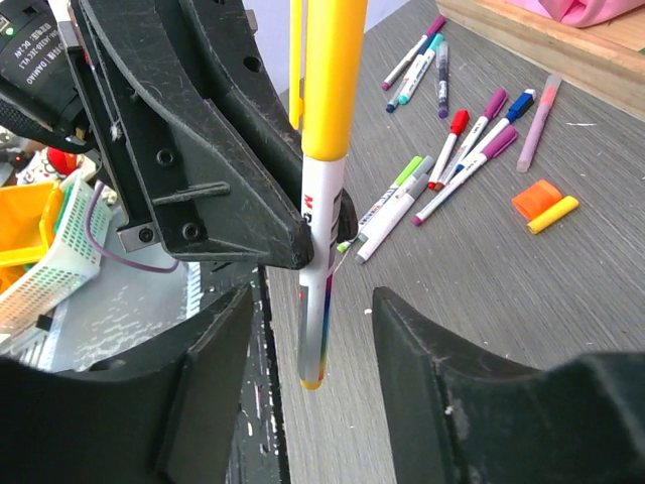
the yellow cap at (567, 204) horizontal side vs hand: right
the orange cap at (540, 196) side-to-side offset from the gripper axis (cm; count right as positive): 20
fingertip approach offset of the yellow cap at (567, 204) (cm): 16
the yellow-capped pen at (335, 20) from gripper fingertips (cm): 10
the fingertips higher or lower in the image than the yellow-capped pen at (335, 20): lower
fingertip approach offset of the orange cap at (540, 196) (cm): 17
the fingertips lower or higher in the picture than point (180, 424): higher
